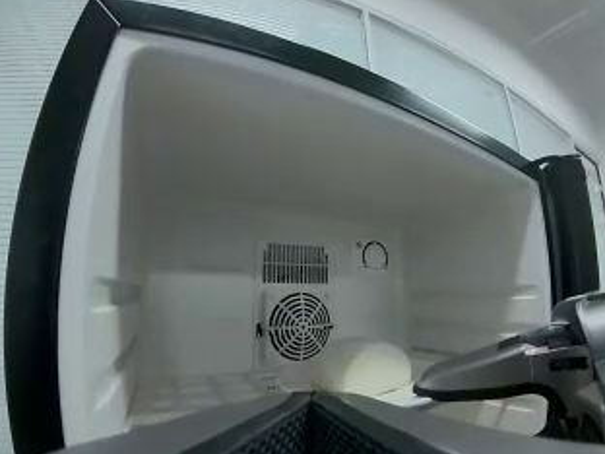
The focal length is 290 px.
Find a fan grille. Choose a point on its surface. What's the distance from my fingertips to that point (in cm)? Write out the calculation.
Where the fingertips would meet: pixel (331, 387), depth ≈ 11.0 cm
Fan grille: pixel (297, 328), depth ≈ 32.7 cm
Ahead = object depth - fingertip depth = 32.7 - 11.0 = 21.7 cm
Right of the fingertips ≈ -2.3 cm
Down from the fingertips ≈ 3.4 cm
Total distance = √(ahead² + right² + down²) = √(21.7² + (-2.3)² + 3.4²) = 22.1 cm
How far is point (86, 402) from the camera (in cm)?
8.3
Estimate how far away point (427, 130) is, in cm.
17.7
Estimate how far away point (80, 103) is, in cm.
8.8
